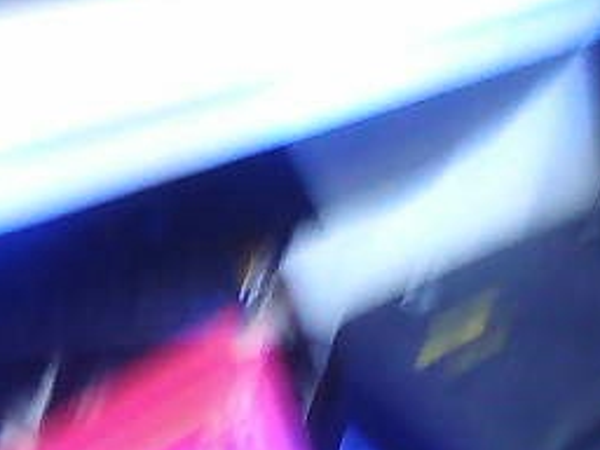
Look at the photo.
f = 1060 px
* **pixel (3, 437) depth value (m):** 0.684
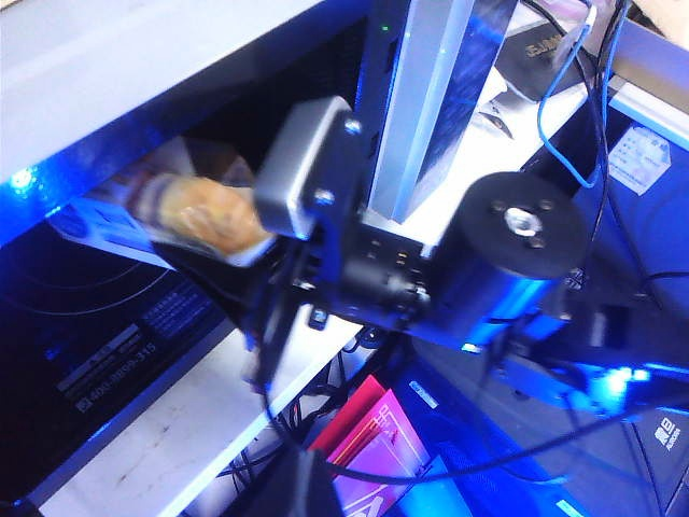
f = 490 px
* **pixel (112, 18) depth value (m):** 0.193
